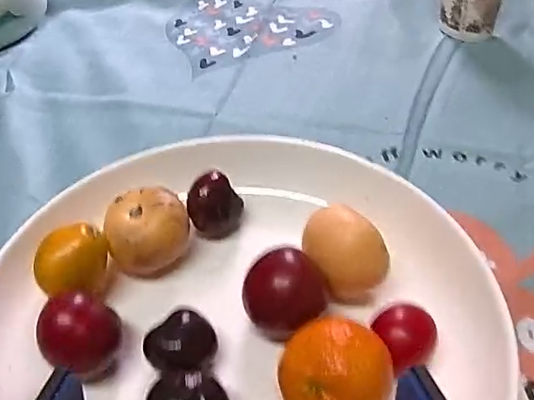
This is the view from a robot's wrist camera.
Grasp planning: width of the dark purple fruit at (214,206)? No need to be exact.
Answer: about 28 millimeters
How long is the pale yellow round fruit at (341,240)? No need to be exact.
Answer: about 44 millimeters
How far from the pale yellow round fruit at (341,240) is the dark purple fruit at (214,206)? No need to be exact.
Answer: about 73 millimeters
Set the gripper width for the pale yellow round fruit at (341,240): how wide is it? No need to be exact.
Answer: about 31 millimeters
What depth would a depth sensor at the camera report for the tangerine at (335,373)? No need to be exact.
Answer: about 185 millimeters
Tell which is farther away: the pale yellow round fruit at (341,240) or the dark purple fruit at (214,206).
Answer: the dark purple fruit
